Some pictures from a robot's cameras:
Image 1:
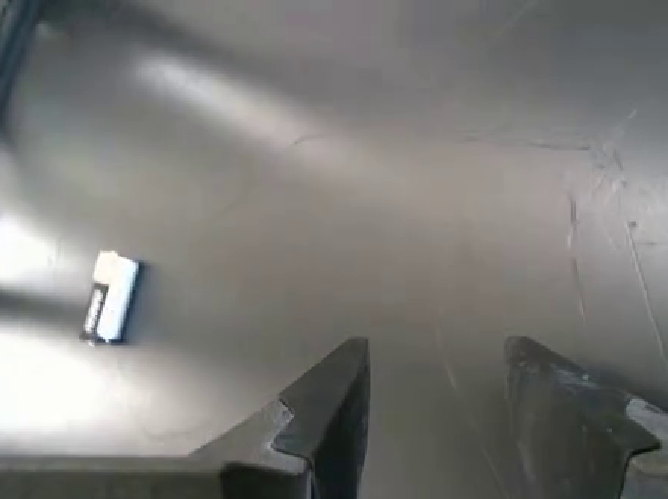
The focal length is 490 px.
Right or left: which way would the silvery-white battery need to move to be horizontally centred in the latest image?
right
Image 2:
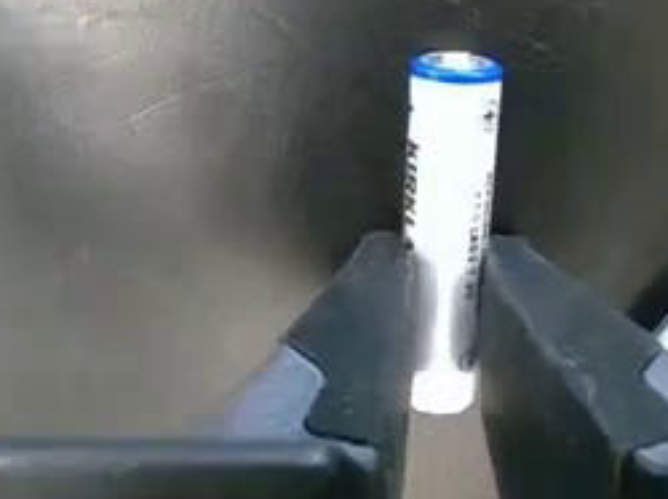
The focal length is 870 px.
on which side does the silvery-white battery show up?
right
